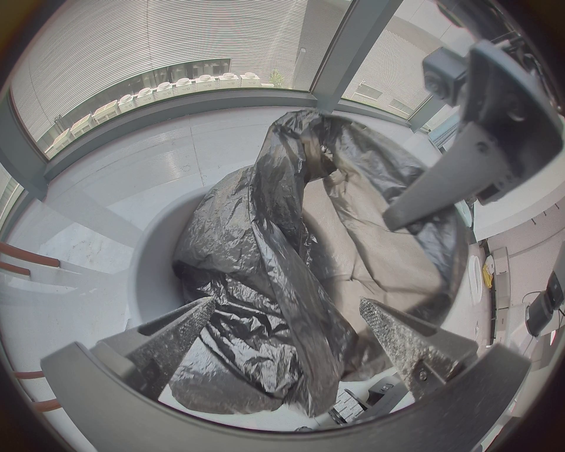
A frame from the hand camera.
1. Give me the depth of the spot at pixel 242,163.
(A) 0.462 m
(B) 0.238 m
(A)
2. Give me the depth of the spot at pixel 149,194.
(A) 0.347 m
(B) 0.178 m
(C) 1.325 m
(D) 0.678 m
(A)
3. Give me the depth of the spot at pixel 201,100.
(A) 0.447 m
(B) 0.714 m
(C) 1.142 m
(A)
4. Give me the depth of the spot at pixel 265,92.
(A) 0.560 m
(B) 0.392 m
(A)
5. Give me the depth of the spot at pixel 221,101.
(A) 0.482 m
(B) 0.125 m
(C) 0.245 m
(A)
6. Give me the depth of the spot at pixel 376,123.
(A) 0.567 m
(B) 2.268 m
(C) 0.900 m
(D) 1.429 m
(C)
